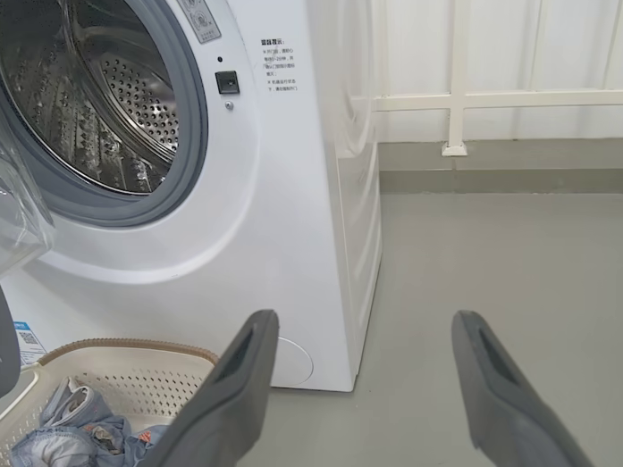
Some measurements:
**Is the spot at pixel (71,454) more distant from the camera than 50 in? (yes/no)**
No.

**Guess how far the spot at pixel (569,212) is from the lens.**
41.4 in.

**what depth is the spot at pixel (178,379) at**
25.0 in.

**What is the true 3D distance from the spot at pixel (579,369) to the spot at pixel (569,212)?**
21.3 in.

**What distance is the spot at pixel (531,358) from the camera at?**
26.2 in.

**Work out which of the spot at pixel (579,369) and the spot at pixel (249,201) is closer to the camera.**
The spot at pixel (249,201).

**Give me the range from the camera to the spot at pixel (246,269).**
21.7 in.

